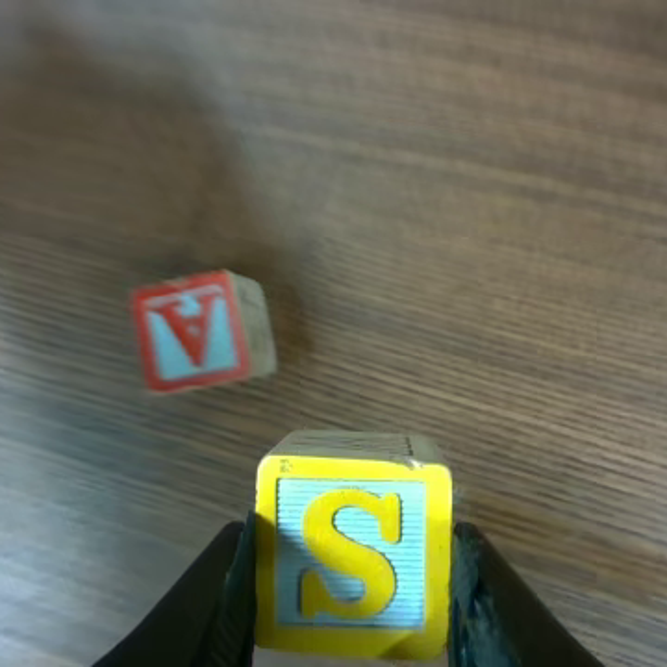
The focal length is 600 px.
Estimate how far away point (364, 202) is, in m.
0.189
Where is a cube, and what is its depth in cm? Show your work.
Location: (352, 488)
Edges: (258, 545), (449, 545)
Size in pixels = 449 − 258 = 191 px
True size ≈ 2.8 cm
Distance = focal length × true size / size in pixels = 600 × 2.8 / 191 = 8.8 cm
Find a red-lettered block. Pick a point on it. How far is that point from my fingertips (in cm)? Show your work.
Where the fingertips would meet: at (352, 552), depth ≈ 9.5 cm
Red-lettered block: at (201, 314), depth ≈ 16.4 cm
Forward = object depth − fingertip depth = 16.4 − 9.5 = 6.9 cm
Right of the fingertips ≈ -4.1 cm
Down from the fingertips ≈ -4.0 cm
Straight-line distance = √(forward² + right² + down²) = √(6.9² + (-4.1)² + (-4.0)²) = 9.0 cm
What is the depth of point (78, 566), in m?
0.197
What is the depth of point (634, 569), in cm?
17.7
